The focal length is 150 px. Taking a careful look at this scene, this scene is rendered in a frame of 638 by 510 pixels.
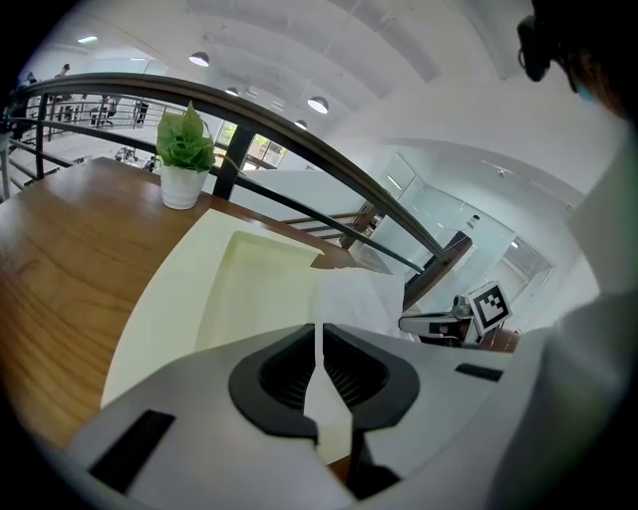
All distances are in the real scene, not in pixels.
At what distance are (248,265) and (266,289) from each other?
56mm

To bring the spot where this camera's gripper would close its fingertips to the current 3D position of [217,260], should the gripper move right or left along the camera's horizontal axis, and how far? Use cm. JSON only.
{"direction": "left", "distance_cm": 12.5}

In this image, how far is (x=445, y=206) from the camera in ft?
9.001

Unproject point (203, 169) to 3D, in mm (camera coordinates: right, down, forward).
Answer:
(-227, -166, 234)

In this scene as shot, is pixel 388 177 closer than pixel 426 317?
No

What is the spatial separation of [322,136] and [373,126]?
251.0cm

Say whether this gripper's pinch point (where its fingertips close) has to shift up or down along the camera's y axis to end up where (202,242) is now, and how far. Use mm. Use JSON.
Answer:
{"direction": "up", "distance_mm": 67}

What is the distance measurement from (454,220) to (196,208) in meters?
3.924

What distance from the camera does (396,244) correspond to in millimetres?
3311

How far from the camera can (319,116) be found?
3.932m

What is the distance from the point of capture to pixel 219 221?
214 millimetres

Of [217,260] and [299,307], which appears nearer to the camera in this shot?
[217,260]

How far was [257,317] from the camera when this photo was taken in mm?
194

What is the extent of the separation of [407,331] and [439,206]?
3.920m

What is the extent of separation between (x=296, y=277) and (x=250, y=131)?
44.1 centimetres

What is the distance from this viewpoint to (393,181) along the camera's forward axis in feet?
10.116

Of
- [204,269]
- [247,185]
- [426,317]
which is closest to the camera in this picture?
[204,269]

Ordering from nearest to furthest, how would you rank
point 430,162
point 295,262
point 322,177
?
point 295,262
point 322,177
point 430,162

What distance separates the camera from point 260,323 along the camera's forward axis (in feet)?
0.624

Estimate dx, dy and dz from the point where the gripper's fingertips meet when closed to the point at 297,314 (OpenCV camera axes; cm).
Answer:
(-4.2, 4.7, 12.7)

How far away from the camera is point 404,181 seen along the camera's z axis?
123.70 inches

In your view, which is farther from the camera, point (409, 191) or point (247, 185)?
point (409, 191)

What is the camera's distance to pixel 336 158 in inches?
17.45

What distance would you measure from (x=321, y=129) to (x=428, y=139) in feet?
13.840

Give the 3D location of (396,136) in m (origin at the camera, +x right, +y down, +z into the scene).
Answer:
(1.319, -1.972, 2.007)

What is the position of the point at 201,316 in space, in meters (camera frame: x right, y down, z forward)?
(-0.098, 0.054, 0.104)

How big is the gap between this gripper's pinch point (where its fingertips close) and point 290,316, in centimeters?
13.5
